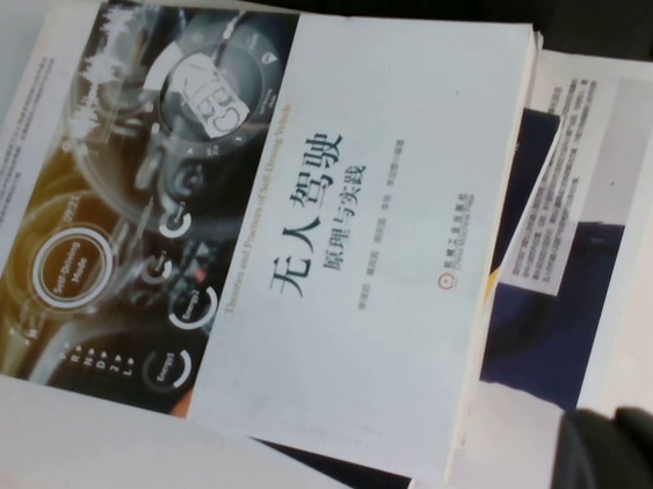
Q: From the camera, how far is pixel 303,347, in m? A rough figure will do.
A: About 0.28 m.
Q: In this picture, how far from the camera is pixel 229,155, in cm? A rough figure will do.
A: About 32 cm.
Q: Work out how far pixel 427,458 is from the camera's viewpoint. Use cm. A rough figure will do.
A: About 25 cm.
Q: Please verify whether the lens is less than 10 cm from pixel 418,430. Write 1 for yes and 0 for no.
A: 0
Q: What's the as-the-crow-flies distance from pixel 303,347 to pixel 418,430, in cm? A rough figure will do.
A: About 6 cm.
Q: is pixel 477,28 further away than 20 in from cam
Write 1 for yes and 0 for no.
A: 0
